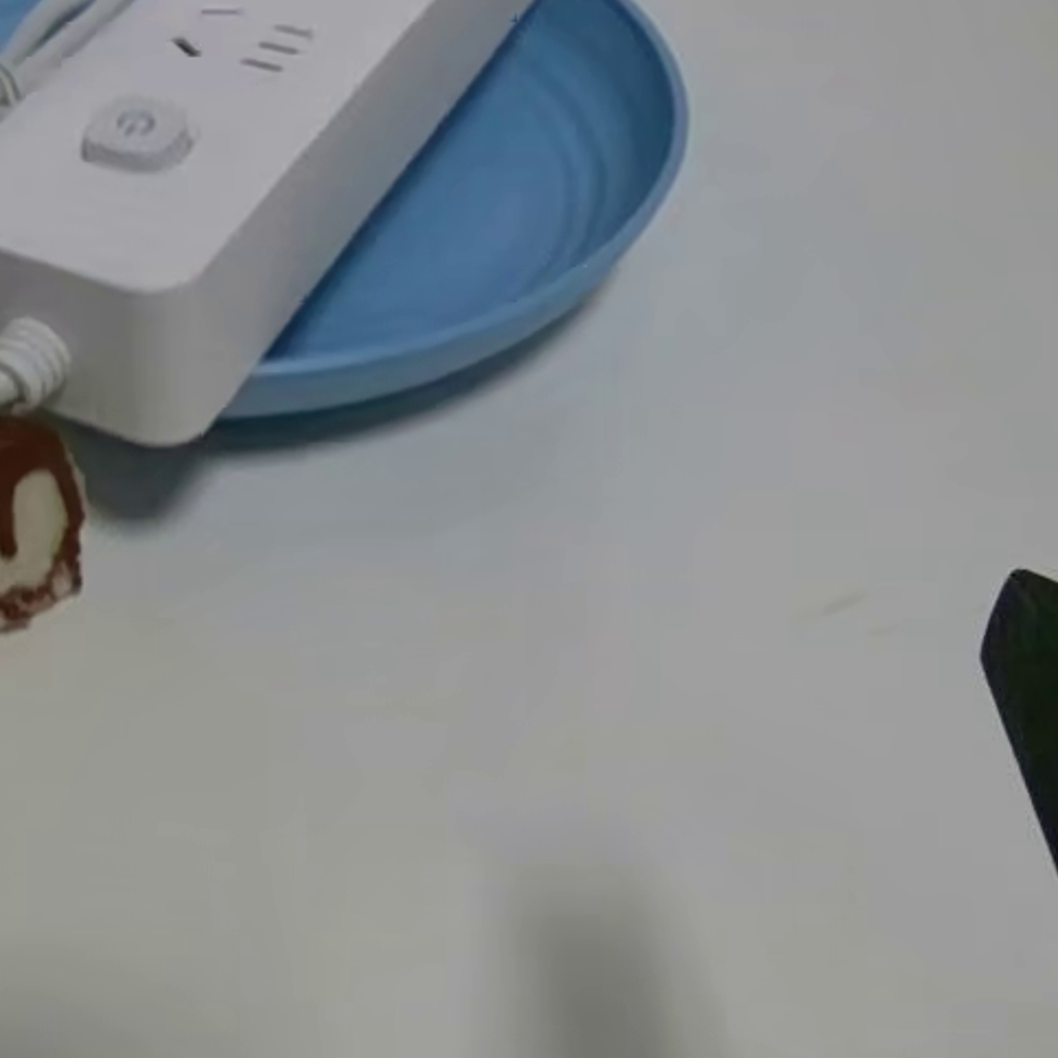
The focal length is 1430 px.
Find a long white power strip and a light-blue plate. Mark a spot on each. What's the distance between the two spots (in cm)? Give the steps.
Long white power strip: at (145, 213), depth ≈ 21.0 cm
Light-blue plate: at (515, 213), depth ≈ 31.1 cm
Gap in the image plane ≈ 7.6 cm
Depth gap = 31.1 - 21.0 = 10.1 cm
Distance = √(gap in the image plane² + depth gap²) = √(7.6² + 10.1²) = 12.6 cm
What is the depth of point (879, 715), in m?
0.234
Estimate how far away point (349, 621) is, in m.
0.244
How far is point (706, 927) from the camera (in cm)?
20.9
